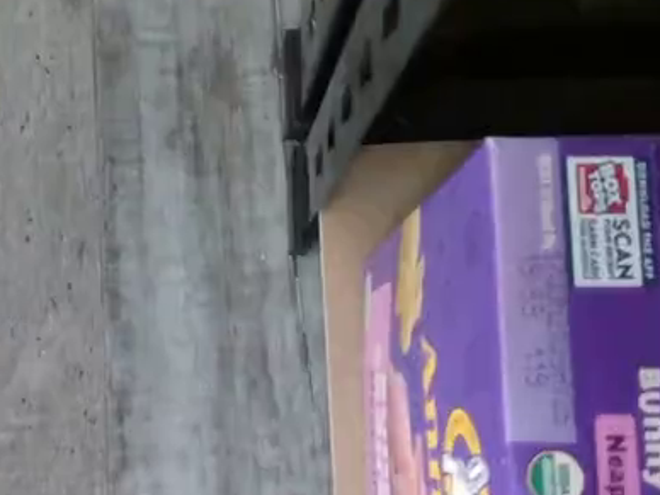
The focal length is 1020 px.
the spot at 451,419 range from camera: 228 millimetres
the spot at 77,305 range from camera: 449 millimetres
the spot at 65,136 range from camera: 461 millimetres
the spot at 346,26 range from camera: 334 millimetres
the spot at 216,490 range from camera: 445 millimetres
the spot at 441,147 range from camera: 406 millimetres
